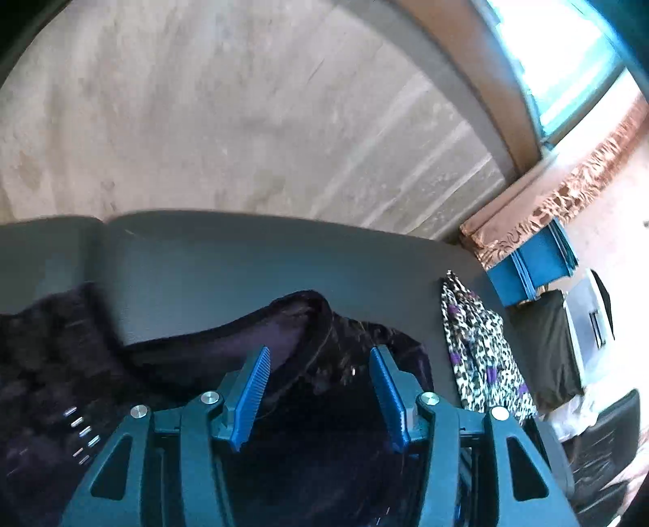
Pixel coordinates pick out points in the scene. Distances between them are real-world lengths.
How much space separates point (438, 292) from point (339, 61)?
0.411m

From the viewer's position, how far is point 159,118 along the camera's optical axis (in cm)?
23.5

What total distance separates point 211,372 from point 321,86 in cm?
38.0

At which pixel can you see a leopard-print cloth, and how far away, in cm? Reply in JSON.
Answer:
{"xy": [479, 349], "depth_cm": 32.5}

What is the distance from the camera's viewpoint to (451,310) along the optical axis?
0.367 m

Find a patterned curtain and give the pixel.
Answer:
[568,191]

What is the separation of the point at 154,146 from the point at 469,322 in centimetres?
56.0

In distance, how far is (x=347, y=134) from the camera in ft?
1.276

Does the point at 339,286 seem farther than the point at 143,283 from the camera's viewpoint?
Yes

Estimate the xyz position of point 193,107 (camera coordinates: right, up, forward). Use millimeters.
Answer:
(-170, 228, 247)

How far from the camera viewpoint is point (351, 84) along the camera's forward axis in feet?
0.993

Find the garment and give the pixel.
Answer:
[195, 357]

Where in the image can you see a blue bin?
(531, 268)

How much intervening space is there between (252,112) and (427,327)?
39.9 centimetres

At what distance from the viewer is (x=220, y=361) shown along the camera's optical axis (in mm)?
146

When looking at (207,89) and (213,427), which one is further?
(207,89)

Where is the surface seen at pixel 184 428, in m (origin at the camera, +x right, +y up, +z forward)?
(-0.041, -0.046, 0.058)

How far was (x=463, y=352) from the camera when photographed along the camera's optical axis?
32.2 cm

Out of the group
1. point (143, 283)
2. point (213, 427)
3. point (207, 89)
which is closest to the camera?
point (213, 427)

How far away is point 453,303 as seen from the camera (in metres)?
0.377

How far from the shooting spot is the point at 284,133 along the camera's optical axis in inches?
13.70

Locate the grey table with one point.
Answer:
(243, 260)
